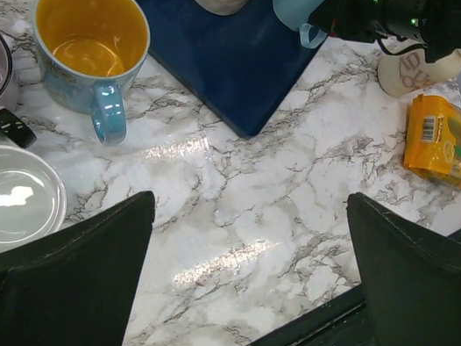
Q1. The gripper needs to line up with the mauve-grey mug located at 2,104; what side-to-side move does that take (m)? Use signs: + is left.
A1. 0.200

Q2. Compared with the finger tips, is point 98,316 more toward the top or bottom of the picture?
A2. bottom

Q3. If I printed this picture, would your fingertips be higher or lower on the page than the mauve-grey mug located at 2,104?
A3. lower

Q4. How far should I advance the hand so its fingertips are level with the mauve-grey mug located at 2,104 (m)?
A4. 0.121

